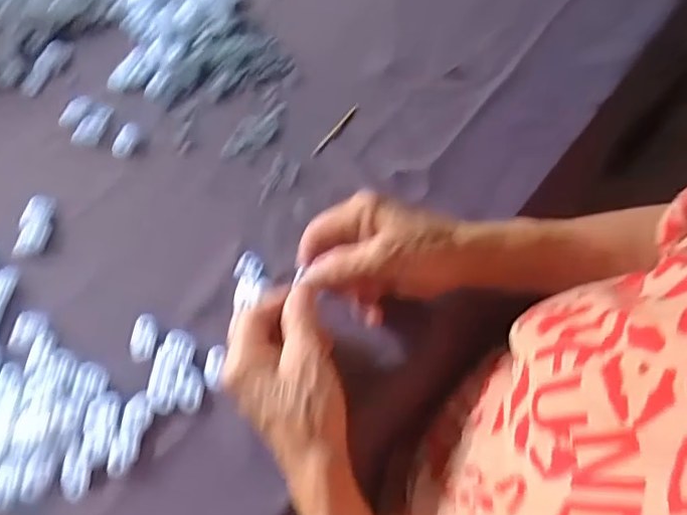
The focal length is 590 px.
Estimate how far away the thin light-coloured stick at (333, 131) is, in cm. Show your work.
Endpoints: (358, 106), (312, 157)
Real size ≈ 6.1 cm
Apparent size = sqrt((358 - 312)^2 + (157 - 106)^2) = 69 px
Depth = focal length * real size / apparent size = 590 * 6.1 / 69 = 52.2 cm
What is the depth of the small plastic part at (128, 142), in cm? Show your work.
Endpoints: (135, 123), (117, 157)
Real size ≈ 3.4 cm
Apparent size = sqrt((135 - 117)^2 + (157 - 123)^2) = 38 px
Depth = focal length * real size / apparent size = 590 * 3.4 / 38 = 52.8 cm
